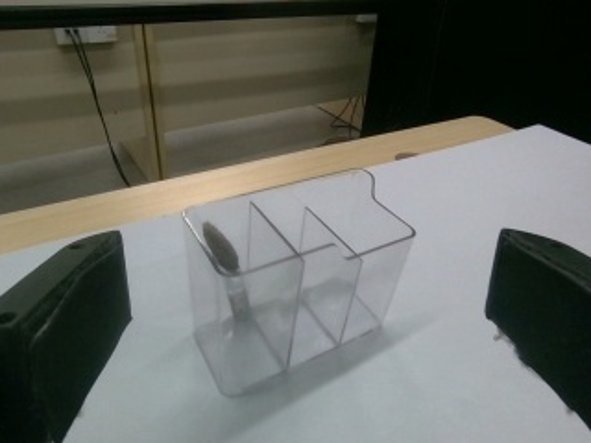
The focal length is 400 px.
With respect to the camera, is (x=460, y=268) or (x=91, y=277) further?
(x=460, y=268)

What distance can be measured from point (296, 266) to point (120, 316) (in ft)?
0.39

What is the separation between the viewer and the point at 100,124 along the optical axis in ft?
4.30

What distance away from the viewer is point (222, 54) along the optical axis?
1461 mm

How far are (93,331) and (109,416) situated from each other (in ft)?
0.60

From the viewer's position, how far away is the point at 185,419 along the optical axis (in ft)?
0.73

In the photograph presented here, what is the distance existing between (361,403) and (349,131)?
201.5 centimetres

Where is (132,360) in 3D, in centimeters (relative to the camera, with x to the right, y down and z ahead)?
(-10.5, 9.0, 24.8)

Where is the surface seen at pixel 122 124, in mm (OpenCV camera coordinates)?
(-610, -342, 1363)

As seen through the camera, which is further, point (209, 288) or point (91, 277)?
point (209, 288)

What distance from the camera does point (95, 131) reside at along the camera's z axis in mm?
1311

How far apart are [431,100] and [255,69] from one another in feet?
2.24

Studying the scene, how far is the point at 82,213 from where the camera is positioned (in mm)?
400

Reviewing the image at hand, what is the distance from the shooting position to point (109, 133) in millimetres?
1351

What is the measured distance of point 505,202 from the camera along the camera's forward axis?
1.496ft

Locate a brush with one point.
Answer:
(231, 268)

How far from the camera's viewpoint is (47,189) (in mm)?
1430

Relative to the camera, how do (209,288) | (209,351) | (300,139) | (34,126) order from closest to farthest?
(209,288) < (209,351) < (34,126) < (300,139)
